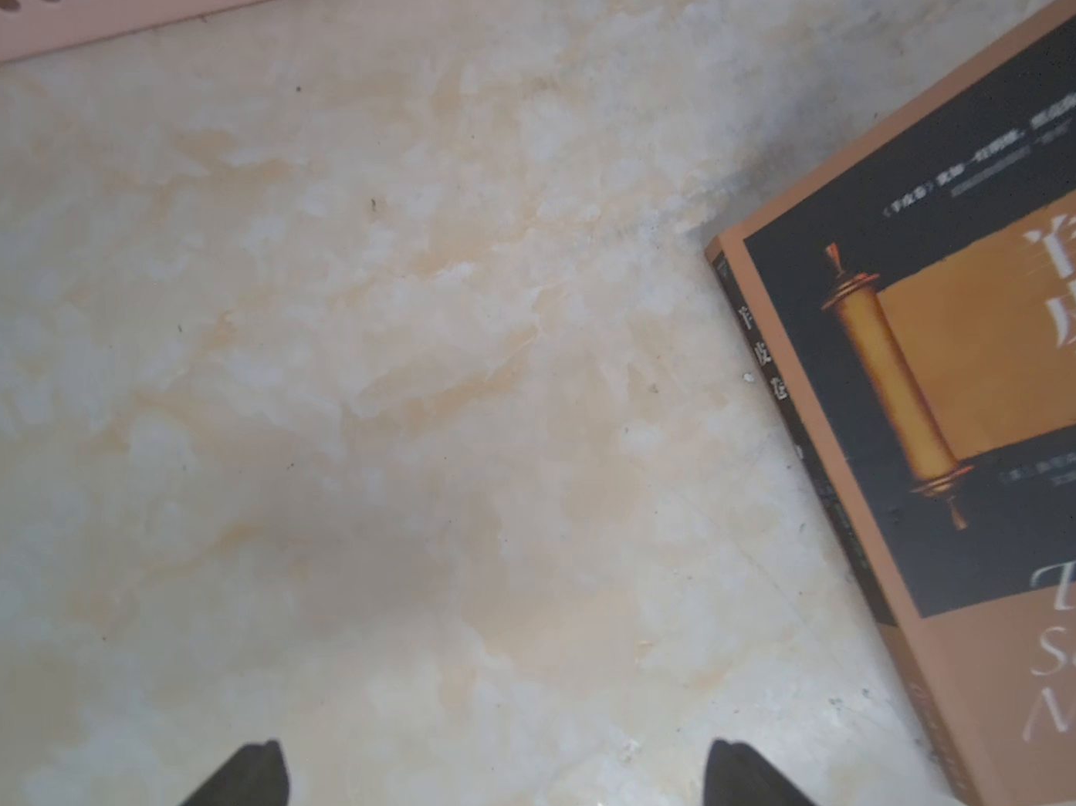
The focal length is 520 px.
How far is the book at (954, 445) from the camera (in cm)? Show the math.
True size: about 21.0 cm
Edges: (954, 72), (954, 794)
Apparent size = 794 - 72 = 722 px
Depth = focal length * true size / apparent size = 520 * 21.0 / 722 = 15.1 cm
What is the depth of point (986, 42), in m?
0.21
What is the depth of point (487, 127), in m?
0.20
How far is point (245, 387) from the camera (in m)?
0.19
